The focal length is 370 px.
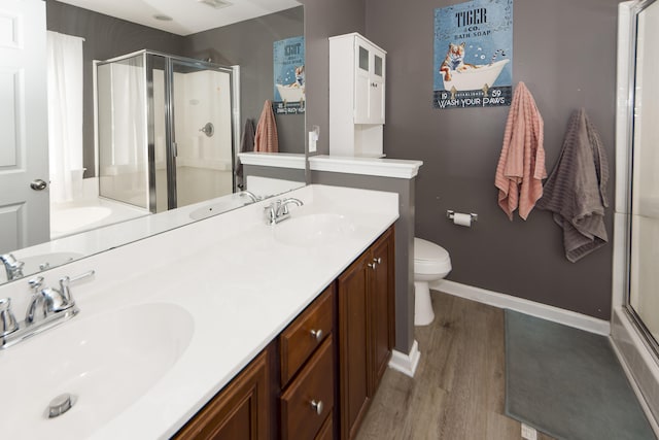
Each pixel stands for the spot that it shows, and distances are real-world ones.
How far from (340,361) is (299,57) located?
4.90 feet

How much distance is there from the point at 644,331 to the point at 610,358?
28cm

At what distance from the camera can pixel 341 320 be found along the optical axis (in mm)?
1254

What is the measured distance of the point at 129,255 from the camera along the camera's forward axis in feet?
3.64

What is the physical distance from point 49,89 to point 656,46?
254 centimetres

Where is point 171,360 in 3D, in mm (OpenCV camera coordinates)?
(-352, 312, 817)

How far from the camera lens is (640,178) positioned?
6.59 feet

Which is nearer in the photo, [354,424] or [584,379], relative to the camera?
[354,424]

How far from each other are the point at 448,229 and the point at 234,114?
1894 mm

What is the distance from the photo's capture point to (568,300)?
7.92 ft

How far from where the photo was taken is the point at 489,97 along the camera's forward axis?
246 centimetres

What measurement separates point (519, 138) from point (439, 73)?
0.75 metres

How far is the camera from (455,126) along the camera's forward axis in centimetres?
263

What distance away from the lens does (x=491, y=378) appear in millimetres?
1911

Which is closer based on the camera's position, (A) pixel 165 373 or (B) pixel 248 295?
(A) pixel 165 373

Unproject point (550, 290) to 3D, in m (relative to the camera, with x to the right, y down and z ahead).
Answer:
(1.49, 0.47, 2.47)

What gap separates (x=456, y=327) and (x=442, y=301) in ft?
1.18

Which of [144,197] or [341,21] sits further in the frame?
[341,21]

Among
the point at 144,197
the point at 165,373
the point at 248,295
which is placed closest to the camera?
the point at 165,373

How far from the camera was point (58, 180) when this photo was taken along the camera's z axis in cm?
96

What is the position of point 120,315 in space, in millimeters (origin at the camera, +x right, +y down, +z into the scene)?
(-511, 235, 900)

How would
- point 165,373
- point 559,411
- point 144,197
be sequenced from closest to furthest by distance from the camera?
point 165,373
point 144,197
point 559,411

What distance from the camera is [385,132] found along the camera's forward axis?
291cm
